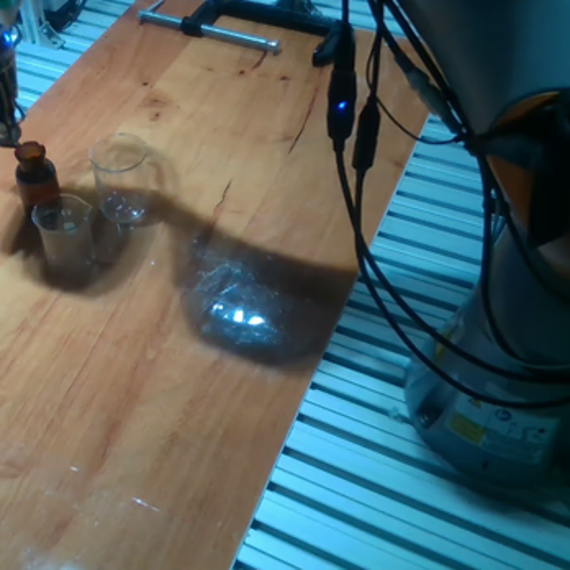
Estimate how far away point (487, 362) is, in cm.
67.8
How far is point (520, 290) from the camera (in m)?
0.659
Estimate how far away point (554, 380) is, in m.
0.640
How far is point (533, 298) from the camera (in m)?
0.651
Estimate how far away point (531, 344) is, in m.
0.645
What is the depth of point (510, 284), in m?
0.665
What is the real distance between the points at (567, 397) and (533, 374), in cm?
3.5
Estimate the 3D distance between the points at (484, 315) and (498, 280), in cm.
3.3
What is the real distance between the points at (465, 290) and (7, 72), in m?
0.565
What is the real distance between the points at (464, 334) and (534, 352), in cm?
7.1
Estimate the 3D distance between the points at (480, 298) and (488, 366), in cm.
6.1
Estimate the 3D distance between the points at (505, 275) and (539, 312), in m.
0.043
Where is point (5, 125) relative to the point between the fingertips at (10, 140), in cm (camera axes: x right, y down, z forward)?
0.5, -0.9, -4.8
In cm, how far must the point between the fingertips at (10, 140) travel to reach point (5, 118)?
5.7
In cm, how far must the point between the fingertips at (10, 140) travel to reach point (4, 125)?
5.8
